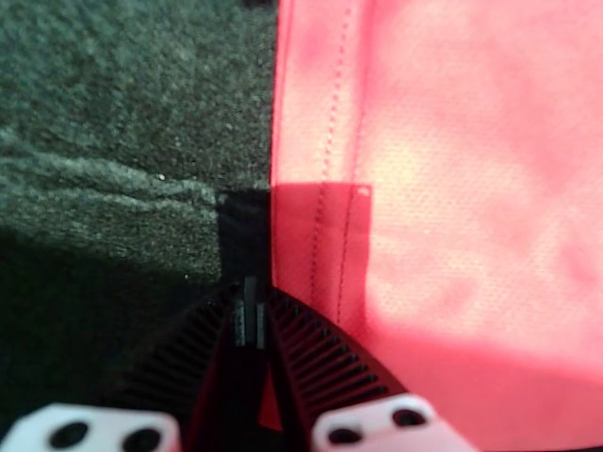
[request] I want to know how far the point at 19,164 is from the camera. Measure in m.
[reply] 0.120 m
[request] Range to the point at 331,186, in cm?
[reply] 11.9 cm
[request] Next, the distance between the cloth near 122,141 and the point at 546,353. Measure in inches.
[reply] 5.5 in
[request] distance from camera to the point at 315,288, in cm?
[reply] 12.4 cm
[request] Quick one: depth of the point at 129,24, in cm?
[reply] 11.1 cm
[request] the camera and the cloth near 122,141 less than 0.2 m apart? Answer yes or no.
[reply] yes
